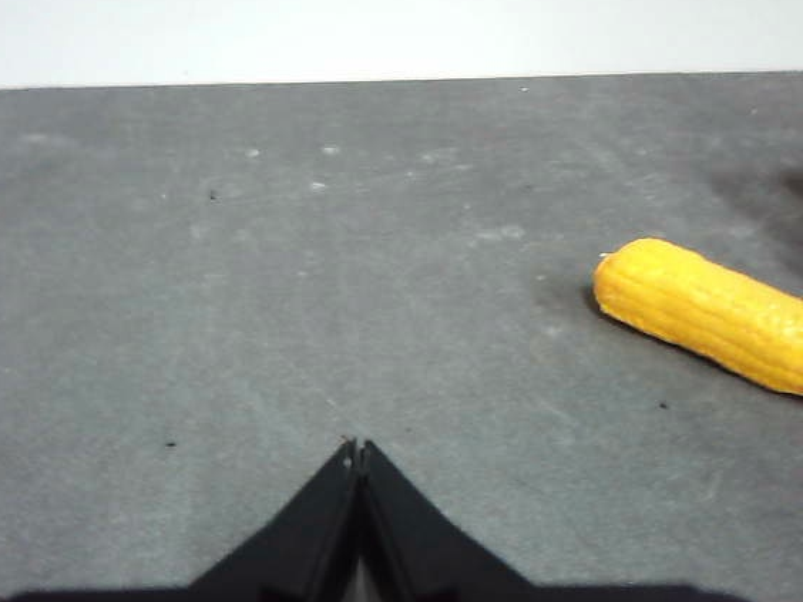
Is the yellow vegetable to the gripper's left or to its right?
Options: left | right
right
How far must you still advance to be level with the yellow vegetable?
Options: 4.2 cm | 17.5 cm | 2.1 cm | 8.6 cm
17.5 cm
